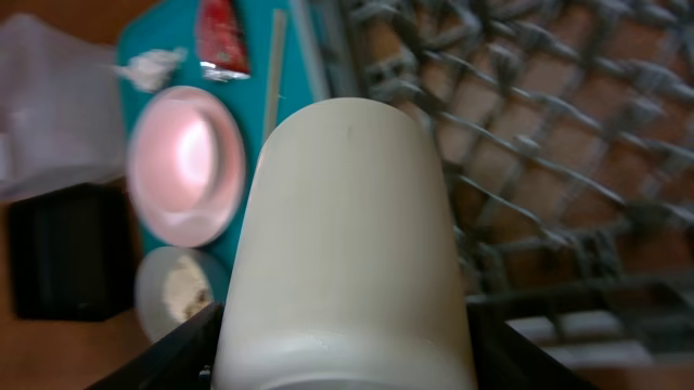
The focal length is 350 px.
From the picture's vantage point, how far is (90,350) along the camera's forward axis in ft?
1.77

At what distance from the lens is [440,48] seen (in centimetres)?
28.8

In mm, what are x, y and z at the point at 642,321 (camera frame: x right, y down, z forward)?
(143, 61, 167)

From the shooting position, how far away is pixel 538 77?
262 millimetres

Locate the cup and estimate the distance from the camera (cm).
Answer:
(347, 217), 8.5 cm

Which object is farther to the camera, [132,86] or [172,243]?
[132,86]

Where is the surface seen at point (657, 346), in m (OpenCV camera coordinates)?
(0.141, 0.068, 0.157)

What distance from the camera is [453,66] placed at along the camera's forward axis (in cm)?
28.8

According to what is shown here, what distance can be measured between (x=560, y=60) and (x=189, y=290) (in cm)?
42.8

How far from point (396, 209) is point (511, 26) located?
0.814 ft

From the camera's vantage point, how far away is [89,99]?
43.6cm

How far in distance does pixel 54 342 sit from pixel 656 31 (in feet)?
2.80

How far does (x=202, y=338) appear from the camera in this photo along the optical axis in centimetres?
7.6

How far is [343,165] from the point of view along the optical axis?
0.10m

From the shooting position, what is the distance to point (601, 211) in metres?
0.24

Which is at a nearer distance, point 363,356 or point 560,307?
point 363,356

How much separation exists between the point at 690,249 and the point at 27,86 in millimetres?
817

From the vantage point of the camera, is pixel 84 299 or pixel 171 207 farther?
pixel 84 299
